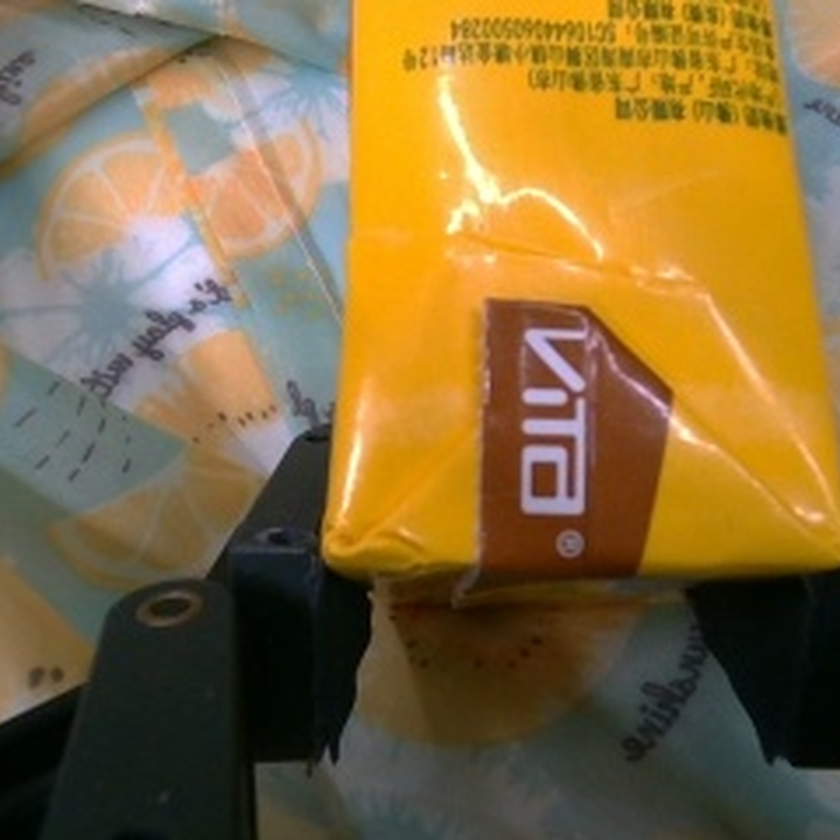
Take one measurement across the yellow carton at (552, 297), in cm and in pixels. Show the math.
Actual span ≈ 3.8 cm
Edge pixels: (351, 297), (810, 297)
Apparent span = 810 - 351 = 459 px
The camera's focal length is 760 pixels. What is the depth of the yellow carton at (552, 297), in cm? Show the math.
Distance = focal length × actual span / apparent span = 760 × 3.8 / 459 = 6.3 cm
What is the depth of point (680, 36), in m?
0.067
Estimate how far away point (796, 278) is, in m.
0.064
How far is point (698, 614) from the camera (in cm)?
9.5
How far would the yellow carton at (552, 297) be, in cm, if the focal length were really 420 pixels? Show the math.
Distance = focal length × actual span / apparent span = 420 × 3.8 / 459 = 3.5 cm
